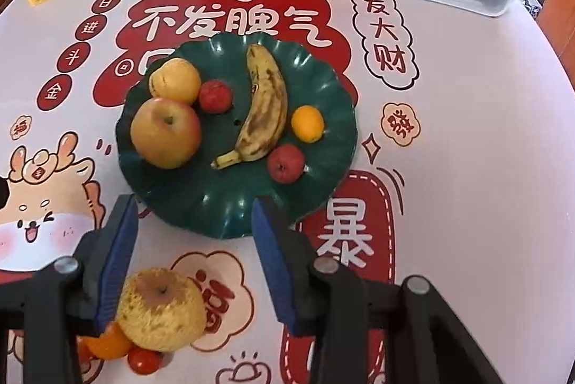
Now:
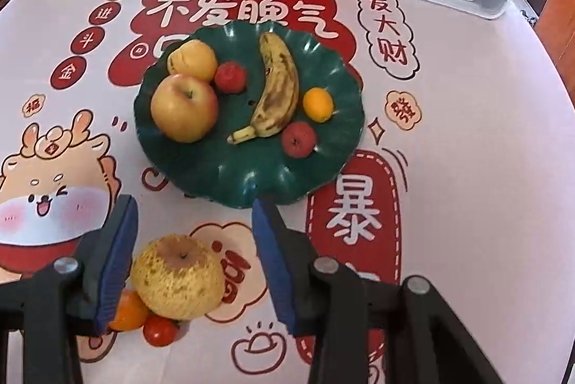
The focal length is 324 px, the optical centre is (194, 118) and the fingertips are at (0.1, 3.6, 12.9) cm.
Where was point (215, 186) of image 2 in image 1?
[197, 215]
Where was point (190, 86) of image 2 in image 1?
[170, 110]
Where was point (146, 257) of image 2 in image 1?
[125, 291]
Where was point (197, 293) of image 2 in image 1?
[174, 330]
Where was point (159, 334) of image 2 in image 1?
[143, 363]
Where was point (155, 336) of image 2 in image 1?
[138, 364]
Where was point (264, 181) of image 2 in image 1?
[249, 208]
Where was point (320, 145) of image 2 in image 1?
[311, 167]
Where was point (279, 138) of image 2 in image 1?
[265, 162]
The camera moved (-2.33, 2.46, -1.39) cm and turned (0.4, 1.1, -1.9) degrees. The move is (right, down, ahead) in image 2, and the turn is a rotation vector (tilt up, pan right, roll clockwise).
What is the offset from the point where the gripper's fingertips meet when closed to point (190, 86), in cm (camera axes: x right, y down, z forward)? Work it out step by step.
Same point in image 1: (170, 110)
Lens distortion: small
Corrected for the turn = (170, 110) rotated by (-0.4, -1.1, 1.9) degrees = (164, 111)
Disparity in x = 164 - 190 = -26 px
Pixels from centre = 164 - 194 = -30 px
Depth = (focal length × move right - pixels from centre × move ahead) / disparity = (324 × (-2.33) - (-30) × (-1.39)) / (-26) = (-754.92 - 41.7) / (-26) = -796.62 / (-26) = 30.6 cm
Right of the camera = (x - centre x) × depth / focal length = (190 - 194) × 30.6 / 324 = -0.4 cm
Down from the camera = (y - centre y) × depth / focal length = (86 - 118) × 30.6 / 324 = -3.0 cm
Offset = (right, down, depth) - fingertips = (-0.4, -3.0, 30.6) - (0.1, 3.6, 12.9) = (-0.5, -6.6, 17.7) cm
Is that point where the fingertips would close? no
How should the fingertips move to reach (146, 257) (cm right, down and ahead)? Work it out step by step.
Same point in image 1: (125, 291)
Lens distortion: too large to triangulate
Depth by eye ≈ 21.9 cm
Right of the camera ≈ -3.5 cm
Down from the camera ≈ 10.1 cm
Offset = (right, down, depth) - fingertips = (-3.5, 10.1, 21.9) - (0.1, 3.6, 12.9) = (-3.6, 6.5, 9.0) cm
Is that point where the fingertips would close? no
